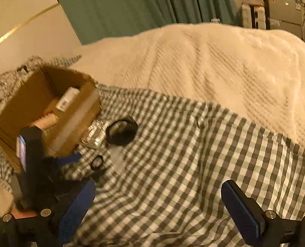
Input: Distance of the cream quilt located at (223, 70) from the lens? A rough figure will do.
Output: about 349 millimetres
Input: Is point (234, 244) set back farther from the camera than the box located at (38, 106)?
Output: no
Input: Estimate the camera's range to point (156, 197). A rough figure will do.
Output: about 234 millimetres
